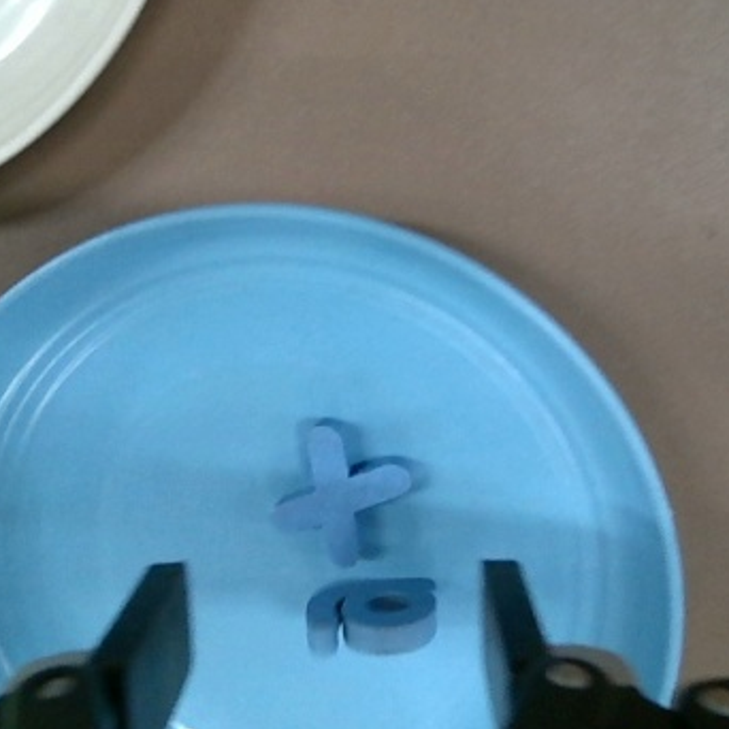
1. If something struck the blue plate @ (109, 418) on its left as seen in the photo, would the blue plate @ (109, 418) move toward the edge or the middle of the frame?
The middle
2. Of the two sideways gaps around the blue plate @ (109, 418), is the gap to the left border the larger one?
No
